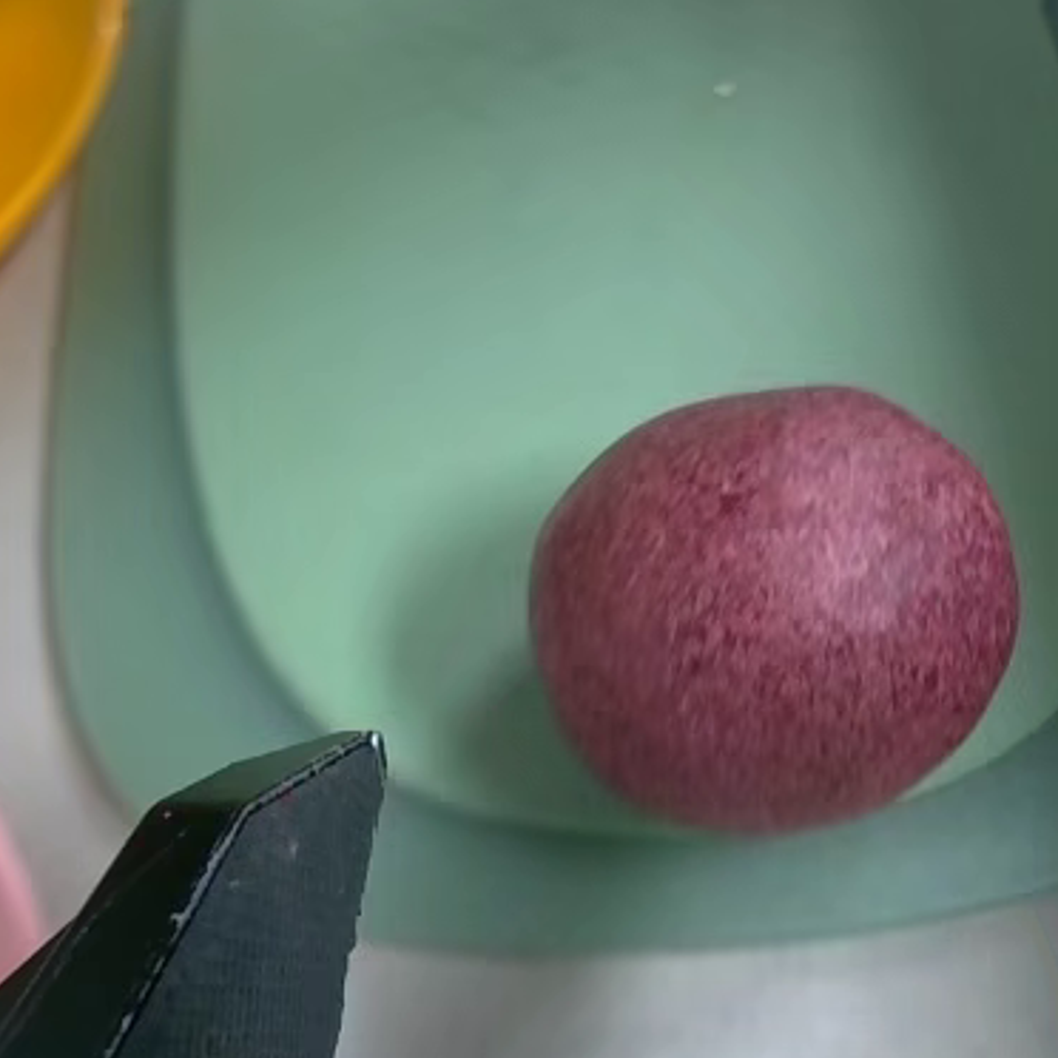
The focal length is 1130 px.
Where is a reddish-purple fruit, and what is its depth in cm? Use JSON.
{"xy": [777, 607], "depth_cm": 12.2}
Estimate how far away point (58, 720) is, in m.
0.167
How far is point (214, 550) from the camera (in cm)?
17.6
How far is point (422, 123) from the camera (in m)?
0.210
